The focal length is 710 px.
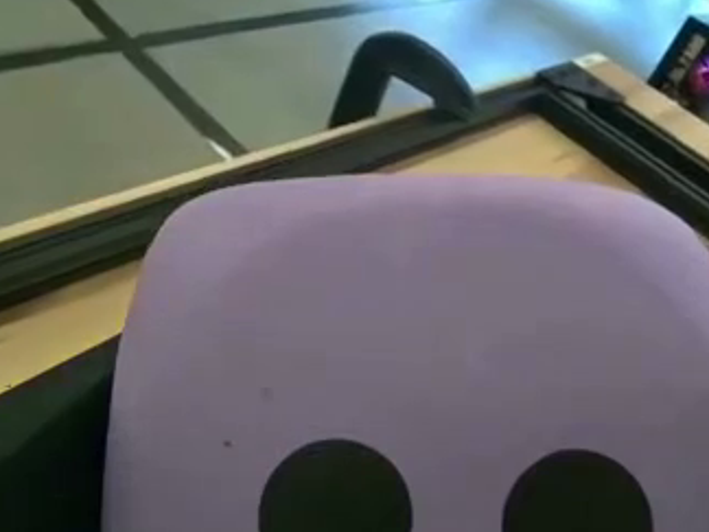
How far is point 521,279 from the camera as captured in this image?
0.079 meters

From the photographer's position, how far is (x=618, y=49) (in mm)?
3144

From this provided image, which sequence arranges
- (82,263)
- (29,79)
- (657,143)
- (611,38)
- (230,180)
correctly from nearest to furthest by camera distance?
(82,263) < (230,180) < (657,143) < (29,79) < (611,38)

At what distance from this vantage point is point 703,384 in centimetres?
7.8

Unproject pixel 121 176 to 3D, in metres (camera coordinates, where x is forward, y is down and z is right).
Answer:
(1.655, -0.211, -0.544)

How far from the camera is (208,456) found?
7.7 cm

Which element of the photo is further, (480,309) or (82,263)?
(82,263)

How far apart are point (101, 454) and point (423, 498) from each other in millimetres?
39

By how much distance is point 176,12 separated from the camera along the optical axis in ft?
7.467

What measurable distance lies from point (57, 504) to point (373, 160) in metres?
0.372

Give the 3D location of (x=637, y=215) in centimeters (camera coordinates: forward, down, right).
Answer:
(8.5, -0.6, 3.4)

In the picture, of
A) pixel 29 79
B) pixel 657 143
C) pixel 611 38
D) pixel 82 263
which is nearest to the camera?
pixel 82 263

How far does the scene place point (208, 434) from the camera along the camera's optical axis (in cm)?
7.7

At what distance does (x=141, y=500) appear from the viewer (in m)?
0.078

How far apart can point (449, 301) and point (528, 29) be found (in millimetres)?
3193

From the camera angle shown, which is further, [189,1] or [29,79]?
[189,1]

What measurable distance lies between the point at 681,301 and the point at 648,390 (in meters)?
0.011

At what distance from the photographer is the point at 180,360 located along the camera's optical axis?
0.079 m

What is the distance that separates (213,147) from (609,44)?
214.6cm

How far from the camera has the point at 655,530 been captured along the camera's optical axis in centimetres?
7.6

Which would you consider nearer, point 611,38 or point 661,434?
point 661,434

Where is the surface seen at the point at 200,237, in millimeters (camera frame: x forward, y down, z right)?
(84, -3, -18)

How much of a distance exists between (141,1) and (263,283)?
96.50 inches
